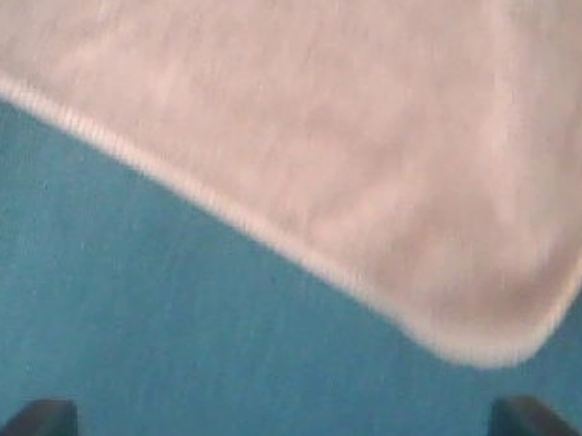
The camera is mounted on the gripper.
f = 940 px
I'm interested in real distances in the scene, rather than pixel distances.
The segment joining the point at 569,106 and the point at 57,257 has a length of 19.0 centimeters.
The range from the camera to the point at 112,221 is 34.5 centimeters.
Taking depth into account, the point at 174,244 and the point at 531,123 are 13.1 centimeters apart.
